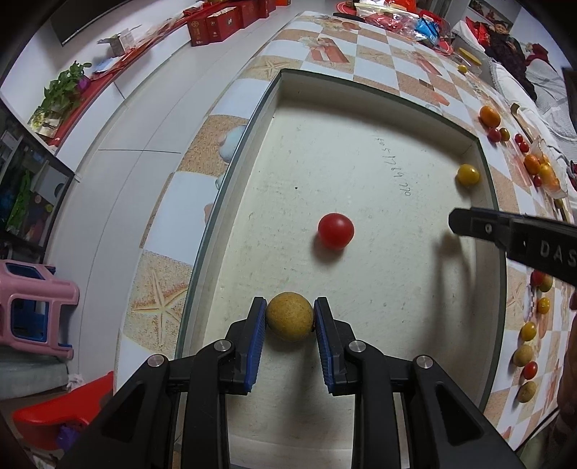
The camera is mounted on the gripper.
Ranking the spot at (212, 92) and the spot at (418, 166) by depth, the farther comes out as the spot at (212, 92).
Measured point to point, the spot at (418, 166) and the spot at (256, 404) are 22.2 centimeters apart.
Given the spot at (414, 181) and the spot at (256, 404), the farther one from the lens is the spot at (414, 181).
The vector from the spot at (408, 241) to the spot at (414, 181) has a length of 5.5 centimeters.
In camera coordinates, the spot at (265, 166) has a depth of 15.7 centimeters.
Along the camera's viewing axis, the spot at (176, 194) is 14.7 centimeters out.
